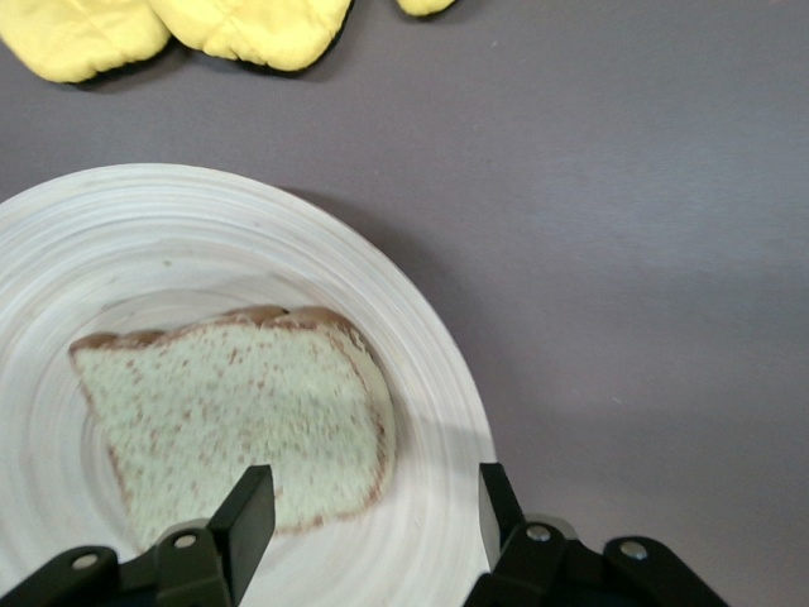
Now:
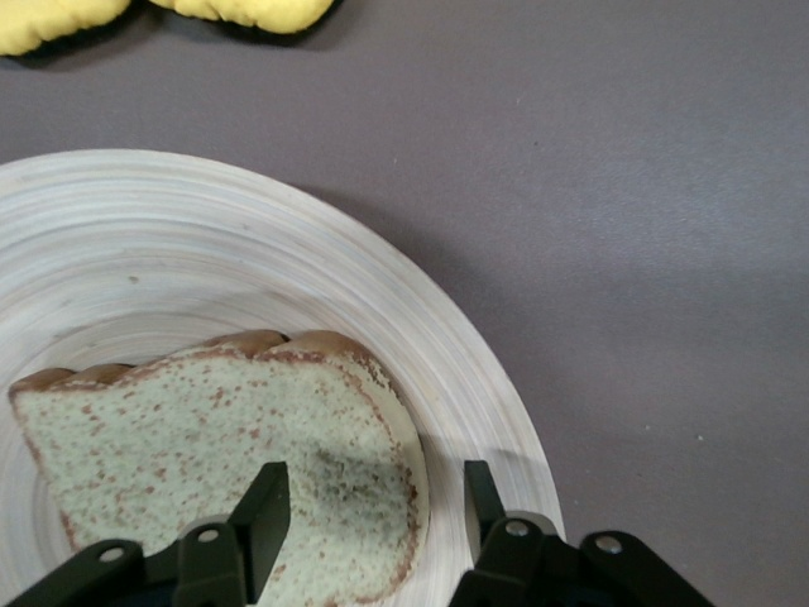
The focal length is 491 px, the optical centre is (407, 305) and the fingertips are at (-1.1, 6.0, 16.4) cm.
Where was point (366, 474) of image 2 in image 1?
[345, 415]
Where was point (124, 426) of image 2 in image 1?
[159, 377]
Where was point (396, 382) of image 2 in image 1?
[371, 347]
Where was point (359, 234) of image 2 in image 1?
[343, 232]
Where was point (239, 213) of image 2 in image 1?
[252, 213]
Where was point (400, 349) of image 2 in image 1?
[374, 322]
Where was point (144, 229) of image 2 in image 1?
[177, 224]
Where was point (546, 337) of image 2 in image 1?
[495, 316]
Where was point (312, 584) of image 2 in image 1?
[303, 502]
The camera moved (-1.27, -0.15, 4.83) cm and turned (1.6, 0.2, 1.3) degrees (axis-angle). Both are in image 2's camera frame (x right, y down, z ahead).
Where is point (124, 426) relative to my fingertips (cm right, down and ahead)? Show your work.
In image 1: (159, 377)
Lens distortion: small
Without the rotation = (159, 377) rotated by (-1.6, -0.2, -1.3) degrees = (158, 397)
Parallax in x = 158 − 124 = 34 px
Pixels from centre = 158 − 407 = -249 px
Depth = (focal length × move right − pixels from centre × move ahead) / parallax = (491 × (-1.27) − (-249) × 4.83) / 34 = (-623.57 − (-1202.67)) / 34 = 579.1 / 34 = 17.0 cm
Right of the camera ≈ -10.0 cm
Down from the camera ≈ 4.2 cm
From the fingertips = (right, down, depth) − fingertips = (-10.0, 4.2, 17.0) − (-1.1, 6.0, 16.4) = (-8.9, -1.8, 0.6) cm
Between the fingers? no
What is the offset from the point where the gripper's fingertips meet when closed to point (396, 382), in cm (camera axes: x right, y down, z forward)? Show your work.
In image 1: (371, 347)
Lens distortion: small
Without the rotation = (371, 347) rotated by (-1.6, -0.2, -1.3) degrees = (370, 362)
Parallax in x = 370 − 396 = -26 px
Pixels from centre = 370 − 407 = -37 px
Depth = (focal length × move right − pixels from centre × move ahead) / parallax = (491 × (-1.27) − (-37) × 4.83) / (-26) = (-623.57 − (-178.71)) / (-26) = -444.86 / (-26) = 17.1 cm
Right of the camera = (x − centre x) × depth / focal length = (396 − 407) × 17.1 / 491 = -0.4 cm
Down from the camera = (y − centre y) × depth / focal length = (382 − 305) × 17.1 / 491 = 2.7 cm
From the fingertips = (right, down, depth) − fingertips = (-0.4, 2.7, 17.1) − (-1.1, 6.0, 16.4) = (0.7, -3.3, 0.7) cm
Between the fingers? no
